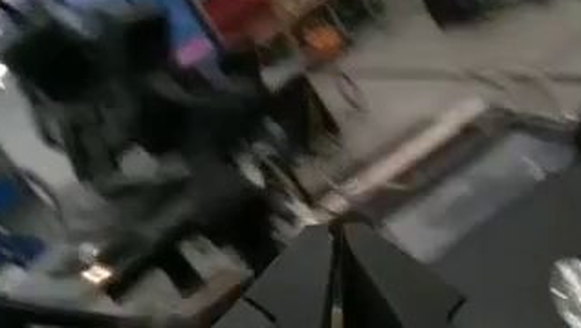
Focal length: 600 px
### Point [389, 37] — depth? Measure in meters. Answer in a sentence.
The depth of point [389, 37] is 4.86 metres.

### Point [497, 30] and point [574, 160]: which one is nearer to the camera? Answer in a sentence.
Of point [497, 30] and point [574, 160], nearest the camera position is point [574, 160].

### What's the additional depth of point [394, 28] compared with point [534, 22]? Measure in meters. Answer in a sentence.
With point [534, 22] set to zero depth, point [394, 28] sits at 1.44 metres.

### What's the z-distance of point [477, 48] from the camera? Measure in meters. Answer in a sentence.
Looking through the camera, point [477, 48] is about 3.55 metres away.

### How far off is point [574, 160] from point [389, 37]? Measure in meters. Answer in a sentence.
Point [389, 37] and point [574, 160] are 4.42 metres apart.

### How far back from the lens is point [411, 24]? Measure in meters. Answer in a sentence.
Point [411, 24] has a depth from the camera of 4.82 metres.

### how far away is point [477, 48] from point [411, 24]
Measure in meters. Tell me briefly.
Straight-line distance, point [411, 24] to point [477, 48]: 1.34 metres.

